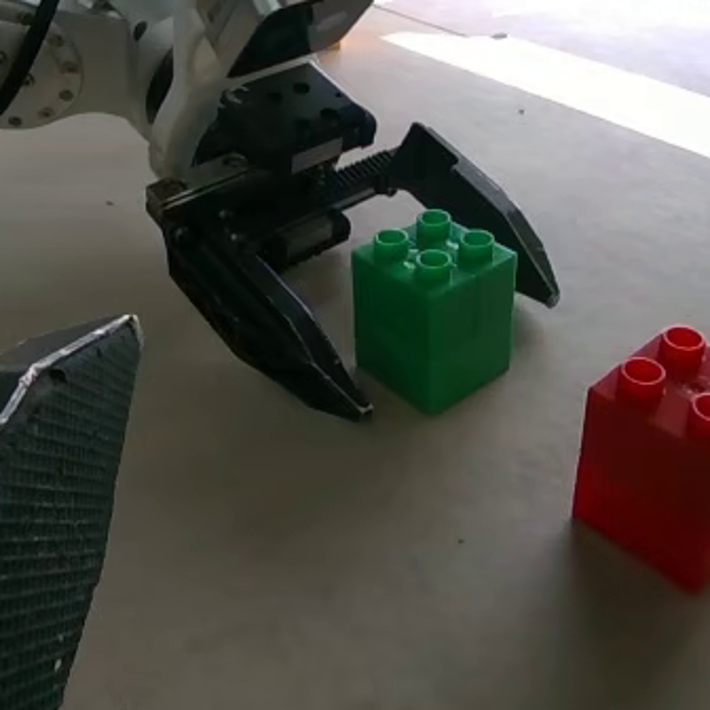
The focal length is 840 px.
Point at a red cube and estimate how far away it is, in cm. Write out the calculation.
Position in the image: (670, 457)
Edges: (630, 358), (677, 584)
Apparent size = sqrt((677 - 630)^2 + (584 - 358)^2) = 231 px
True size: about 4.7 cm
Distance from the camera = focal length * true size / apparent size = 840 * 4.7 / 231 = 17.1 cm
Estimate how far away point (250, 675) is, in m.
0.154
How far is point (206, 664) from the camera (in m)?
0.157
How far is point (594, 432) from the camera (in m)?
0.172
